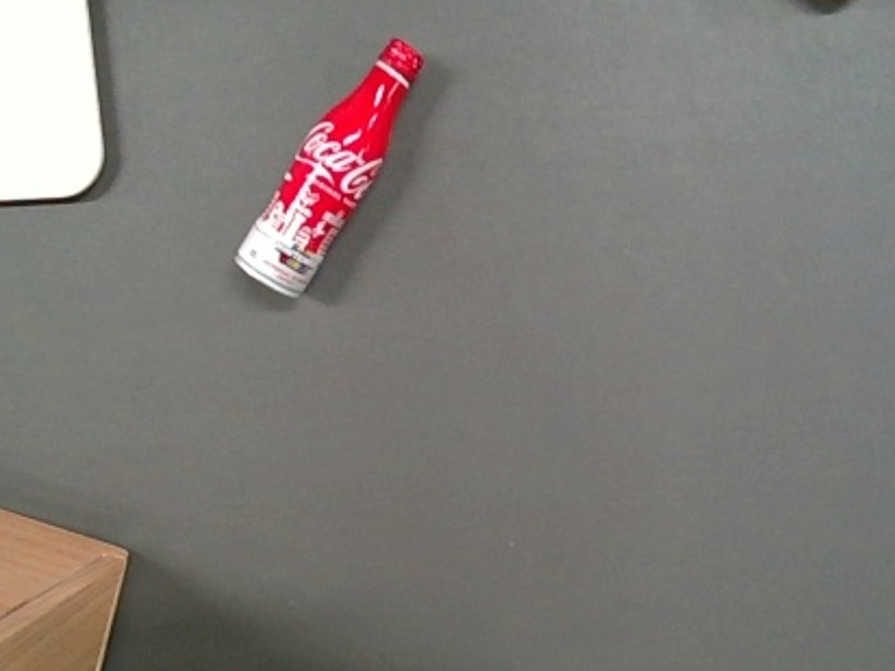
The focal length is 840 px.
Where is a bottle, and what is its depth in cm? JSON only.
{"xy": [342, 155], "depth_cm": 55.6}
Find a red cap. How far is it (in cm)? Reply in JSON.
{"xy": [400, 53], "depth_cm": 56.0}
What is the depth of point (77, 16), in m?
0.592
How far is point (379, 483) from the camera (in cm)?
63.9
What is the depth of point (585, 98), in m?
0.594
